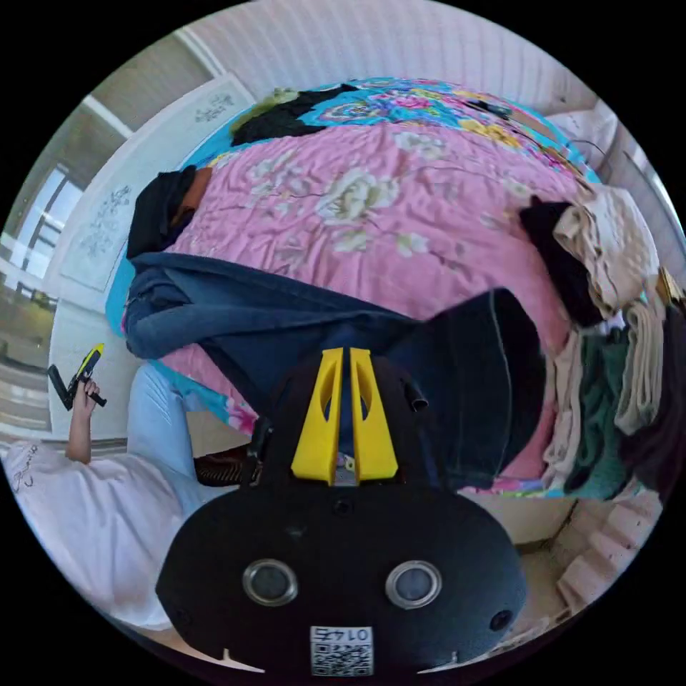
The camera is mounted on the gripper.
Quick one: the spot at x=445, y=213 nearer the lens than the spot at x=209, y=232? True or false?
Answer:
True
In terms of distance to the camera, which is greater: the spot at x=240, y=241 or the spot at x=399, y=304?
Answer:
The spot at x=240, y=241
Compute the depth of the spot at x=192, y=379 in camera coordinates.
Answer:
40.7 centimeters
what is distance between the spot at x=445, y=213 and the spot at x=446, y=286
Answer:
17.3 centimeters
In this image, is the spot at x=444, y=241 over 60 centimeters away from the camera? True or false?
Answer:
False
